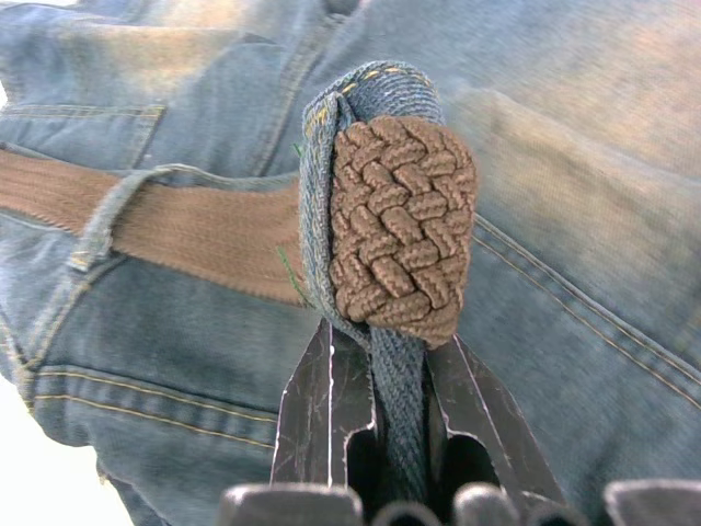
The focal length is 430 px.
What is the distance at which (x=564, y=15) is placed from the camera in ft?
0.60

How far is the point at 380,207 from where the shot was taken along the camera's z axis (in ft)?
0.23

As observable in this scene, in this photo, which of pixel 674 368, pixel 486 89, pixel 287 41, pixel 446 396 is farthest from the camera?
pixel 287 41

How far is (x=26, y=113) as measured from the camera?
276 mm

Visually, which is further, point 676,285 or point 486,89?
point 486,89

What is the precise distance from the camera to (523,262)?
14.7 cm

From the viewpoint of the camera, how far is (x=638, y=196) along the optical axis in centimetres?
14.4

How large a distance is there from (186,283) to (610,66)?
0.607ft

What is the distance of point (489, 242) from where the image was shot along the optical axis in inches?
6.01

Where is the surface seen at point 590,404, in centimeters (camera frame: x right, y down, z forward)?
(7.3, 4.4, 13.1)

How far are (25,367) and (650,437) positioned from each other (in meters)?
0.21

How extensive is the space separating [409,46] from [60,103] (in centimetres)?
22.4

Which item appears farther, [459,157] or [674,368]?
[674,368]

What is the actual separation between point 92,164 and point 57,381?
12.5 centimetres

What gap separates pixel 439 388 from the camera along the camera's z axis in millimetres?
65

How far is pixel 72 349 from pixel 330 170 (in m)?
0.14

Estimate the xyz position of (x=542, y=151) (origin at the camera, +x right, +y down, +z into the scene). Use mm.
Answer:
(71, -41, 159)

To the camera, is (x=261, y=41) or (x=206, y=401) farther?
(x=261, y=41)

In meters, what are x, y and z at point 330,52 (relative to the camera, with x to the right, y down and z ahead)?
(-0.011, -0.102, 0.210)

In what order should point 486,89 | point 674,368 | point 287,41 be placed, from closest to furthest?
point 674,368, point 486,89, point 287,41

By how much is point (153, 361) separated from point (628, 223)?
0.17 meters

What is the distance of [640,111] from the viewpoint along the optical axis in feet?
0.52

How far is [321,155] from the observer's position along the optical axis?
7.4 cm
